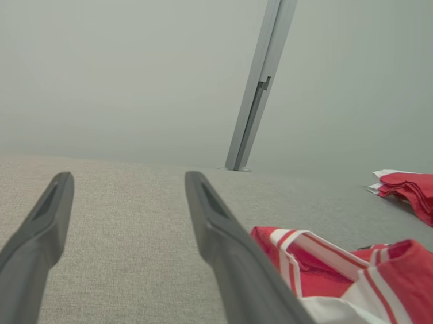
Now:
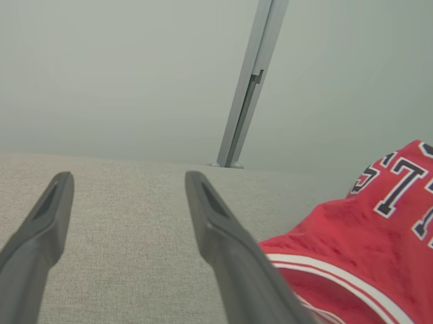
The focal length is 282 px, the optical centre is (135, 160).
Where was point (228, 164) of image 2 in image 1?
[237, 167]
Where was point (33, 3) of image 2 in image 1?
[49, 14]
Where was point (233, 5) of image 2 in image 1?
[241, 14]
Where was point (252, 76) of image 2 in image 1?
[260, 83]
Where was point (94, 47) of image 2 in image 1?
[107, 56]
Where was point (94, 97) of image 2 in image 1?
[105, 104]
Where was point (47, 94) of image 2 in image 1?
[61, 100]
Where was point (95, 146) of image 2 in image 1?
[106, 151]
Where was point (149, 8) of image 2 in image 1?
[160, 19]
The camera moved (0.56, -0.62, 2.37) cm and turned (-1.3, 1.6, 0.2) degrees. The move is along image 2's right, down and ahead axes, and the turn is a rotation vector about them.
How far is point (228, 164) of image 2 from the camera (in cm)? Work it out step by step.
In image 1: (237, 167)
Lens distortion: small
With the camera's turn undone = (237, 167) rotated by (1.3, -1.6, -0.2) degrees = (228, 160)
Disparity in y = 160 - 164 = -4 px, too small to triangulate
Depth by eye ≈ 82.1 cm
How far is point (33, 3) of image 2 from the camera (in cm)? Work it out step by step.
In image 1: (49, 14)
Lens distortion: small
With the camera's turn undone = (49, 14) rotated by (1.3, -1.6, -0.2) degrees = (39, 5)
Disparity in x = 39 - 33 = 6 px, too small to triangulate
Depth by eye ≈ 62.9 cm
